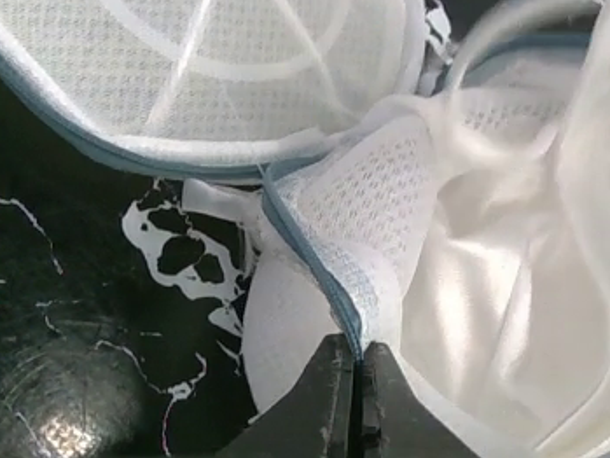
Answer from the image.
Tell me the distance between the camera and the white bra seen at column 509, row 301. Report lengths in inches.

7.4 in

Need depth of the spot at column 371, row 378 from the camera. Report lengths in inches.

4.4 in

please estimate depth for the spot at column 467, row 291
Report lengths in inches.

7.5 in

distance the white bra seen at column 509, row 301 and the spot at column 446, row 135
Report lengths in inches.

2.0 in

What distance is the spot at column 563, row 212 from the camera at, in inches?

7.6 in

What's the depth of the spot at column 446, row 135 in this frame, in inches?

7.9 in

